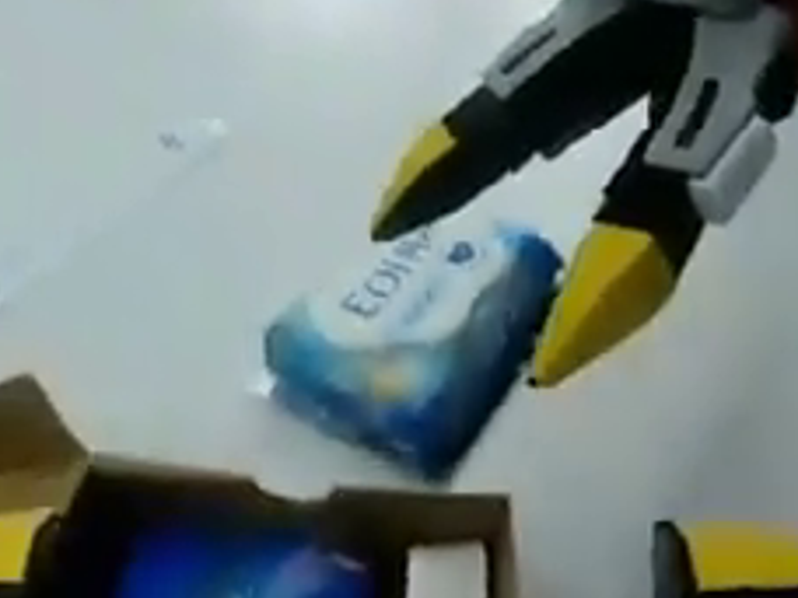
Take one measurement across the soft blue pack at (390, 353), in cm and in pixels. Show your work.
Actual size: about 12.8 cm
Opposite edges: (344, 435), (469, 217)
Size in the image = sqrt((469 - 344)^2 + (435 - 217)^2) = 251 px
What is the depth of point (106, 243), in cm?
49.2
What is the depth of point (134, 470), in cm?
24.8
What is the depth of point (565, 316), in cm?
19.0
